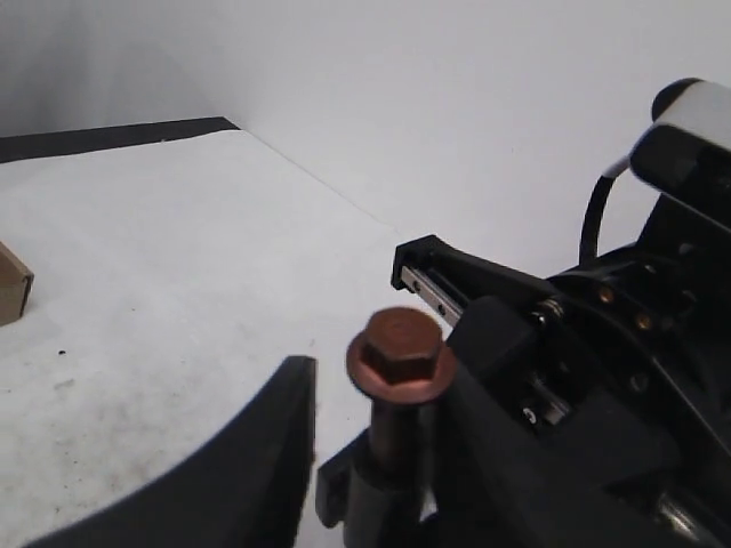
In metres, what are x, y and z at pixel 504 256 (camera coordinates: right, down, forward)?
(0.176, 0.009, 0.722)

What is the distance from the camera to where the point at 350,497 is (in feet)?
0.390

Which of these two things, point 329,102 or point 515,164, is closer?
point 515,164

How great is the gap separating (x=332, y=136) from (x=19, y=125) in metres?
0.690

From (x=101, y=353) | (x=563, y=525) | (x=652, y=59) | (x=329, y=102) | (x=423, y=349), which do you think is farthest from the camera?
(x=329, y=102)

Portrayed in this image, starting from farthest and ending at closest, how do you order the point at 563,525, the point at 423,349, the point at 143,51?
the point at 143,51 > the point at 423,349 > the point at 563,525

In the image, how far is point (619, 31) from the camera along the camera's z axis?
1.890ft

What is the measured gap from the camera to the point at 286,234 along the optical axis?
2.194 ft

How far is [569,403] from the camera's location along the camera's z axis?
16.2 centimetres

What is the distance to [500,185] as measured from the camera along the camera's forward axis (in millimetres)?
699

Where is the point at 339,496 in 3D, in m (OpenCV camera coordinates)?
(-0.006, 0.058, 0.134)

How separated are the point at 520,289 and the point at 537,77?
1.708 ft

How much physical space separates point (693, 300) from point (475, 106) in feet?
1.829

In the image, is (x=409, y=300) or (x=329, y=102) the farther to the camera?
(x=329, y=102)

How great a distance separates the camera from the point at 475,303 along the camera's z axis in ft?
0.535

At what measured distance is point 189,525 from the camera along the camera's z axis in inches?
2.40

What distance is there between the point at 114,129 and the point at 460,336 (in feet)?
2.211

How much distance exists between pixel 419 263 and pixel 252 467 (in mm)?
142

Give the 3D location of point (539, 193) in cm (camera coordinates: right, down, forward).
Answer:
(20.8, -6.8, 67.9)

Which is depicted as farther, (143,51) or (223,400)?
(143,51)

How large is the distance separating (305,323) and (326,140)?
13.54 inches

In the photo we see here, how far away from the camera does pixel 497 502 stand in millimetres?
69

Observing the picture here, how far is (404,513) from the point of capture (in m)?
0.113
